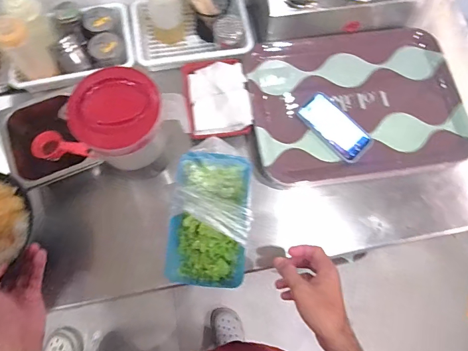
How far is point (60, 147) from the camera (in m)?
0.726
